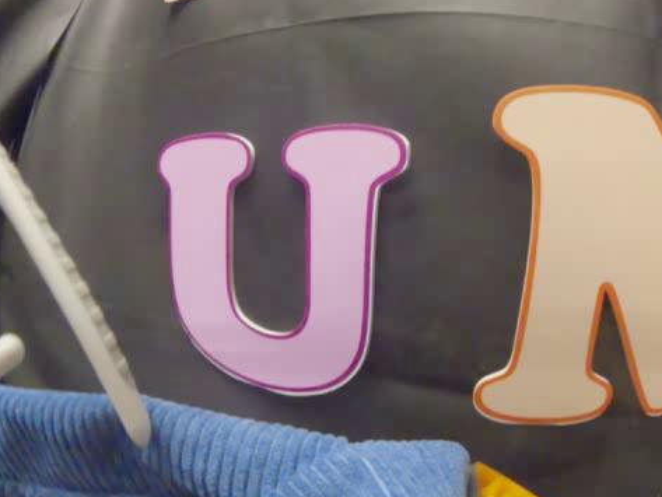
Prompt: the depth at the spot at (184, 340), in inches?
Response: 18.6 inches

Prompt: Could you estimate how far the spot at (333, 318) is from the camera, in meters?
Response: 0.398 meters

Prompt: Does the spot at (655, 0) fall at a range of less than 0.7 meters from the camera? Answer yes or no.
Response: yes

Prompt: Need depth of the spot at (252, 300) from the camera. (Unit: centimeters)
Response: 43.7 centimeters

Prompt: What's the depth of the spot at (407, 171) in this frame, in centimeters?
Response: 37.1 centimeters

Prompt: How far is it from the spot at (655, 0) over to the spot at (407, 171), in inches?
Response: 12.8 inches

